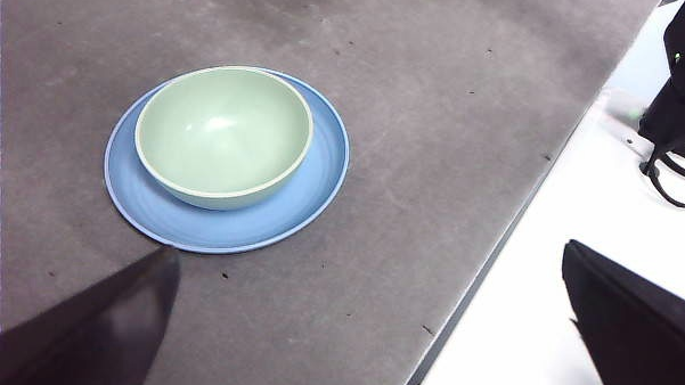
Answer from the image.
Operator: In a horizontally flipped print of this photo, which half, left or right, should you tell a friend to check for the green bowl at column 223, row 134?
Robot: right
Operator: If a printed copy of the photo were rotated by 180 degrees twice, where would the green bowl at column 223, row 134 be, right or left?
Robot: left
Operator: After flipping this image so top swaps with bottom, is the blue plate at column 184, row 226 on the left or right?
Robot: left
